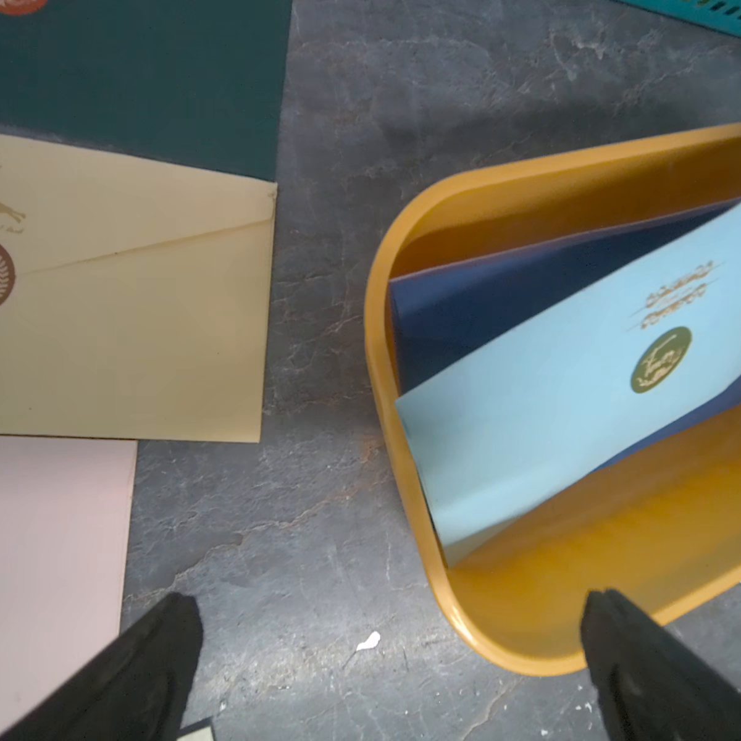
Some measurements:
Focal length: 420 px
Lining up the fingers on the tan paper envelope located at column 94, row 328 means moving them 0.118 meters to the left and 0.028 meters up.
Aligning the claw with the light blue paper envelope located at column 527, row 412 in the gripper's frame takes 0.047 meters to the right and 0.012 meters up.
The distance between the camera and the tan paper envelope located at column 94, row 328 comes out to 0.166 meters.
